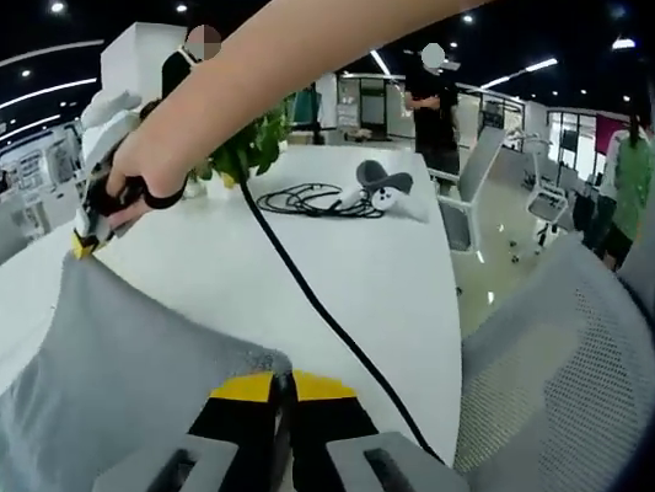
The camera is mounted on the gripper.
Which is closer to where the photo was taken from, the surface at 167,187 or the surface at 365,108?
The surface at 167,187.
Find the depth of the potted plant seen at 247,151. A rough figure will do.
Around 0.56 m.
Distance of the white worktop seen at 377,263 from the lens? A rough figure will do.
Around 0.41 m.
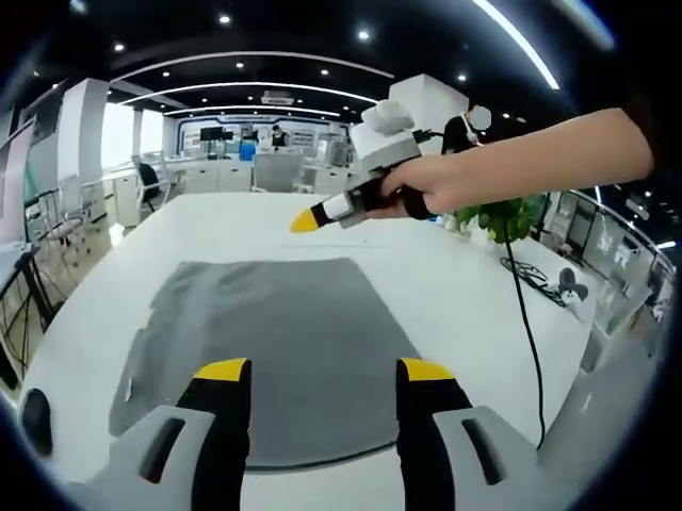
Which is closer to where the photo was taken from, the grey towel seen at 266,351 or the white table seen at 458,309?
The grey towel.
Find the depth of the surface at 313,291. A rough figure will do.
Around 0.36 m.
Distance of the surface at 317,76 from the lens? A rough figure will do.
Around 3.60 m.
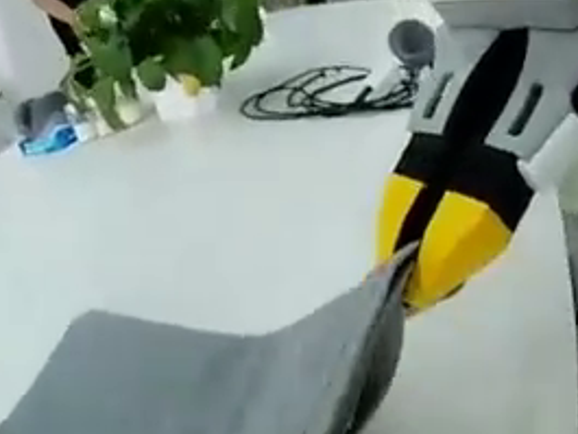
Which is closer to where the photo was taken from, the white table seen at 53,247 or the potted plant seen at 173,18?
The white table.
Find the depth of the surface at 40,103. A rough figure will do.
Around 0.84 m.
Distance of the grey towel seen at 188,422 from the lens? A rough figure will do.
Around 0.28 m.
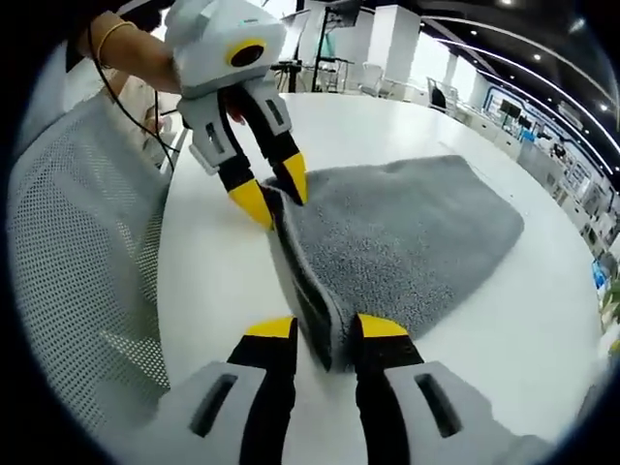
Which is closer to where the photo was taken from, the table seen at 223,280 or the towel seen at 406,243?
The table.
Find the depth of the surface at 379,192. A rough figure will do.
Around 0.20 m.
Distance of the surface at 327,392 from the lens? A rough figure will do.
Around 0.09 m.
